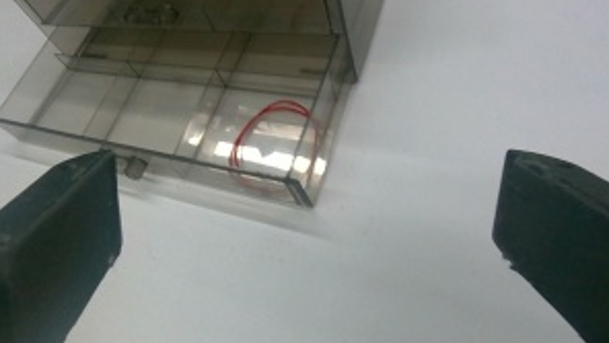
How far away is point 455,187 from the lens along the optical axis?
21.4 cm

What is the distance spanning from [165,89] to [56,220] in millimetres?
240

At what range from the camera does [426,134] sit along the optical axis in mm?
231

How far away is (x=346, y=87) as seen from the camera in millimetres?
252

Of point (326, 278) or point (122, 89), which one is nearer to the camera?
point (326, 278)

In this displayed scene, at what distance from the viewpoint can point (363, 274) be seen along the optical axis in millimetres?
204

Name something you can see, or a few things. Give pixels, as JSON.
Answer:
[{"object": "red rubber band", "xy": [276, 138]}]

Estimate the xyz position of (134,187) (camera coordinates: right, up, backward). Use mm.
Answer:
(-101, -10, -258)

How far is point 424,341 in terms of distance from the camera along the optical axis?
0.19m

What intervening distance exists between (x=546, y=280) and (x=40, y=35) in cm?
41.8

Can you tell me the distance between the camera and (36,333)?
0.210ft

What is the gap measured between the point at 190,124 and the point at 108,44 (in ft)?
0.38

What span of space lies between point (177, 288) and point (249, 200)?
2.24 inches

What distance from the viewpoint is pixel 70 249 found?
0.07 metres

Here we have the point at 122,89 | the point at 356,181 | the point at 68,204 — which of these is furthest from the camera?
the point at 122,89

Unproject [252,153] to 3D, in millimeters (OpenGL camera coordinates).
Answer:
(-30, 11, -250)

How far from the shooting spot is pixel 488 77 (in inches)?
9.45

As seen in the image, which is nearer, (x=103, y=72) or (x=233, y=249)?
(x=233, y=249)
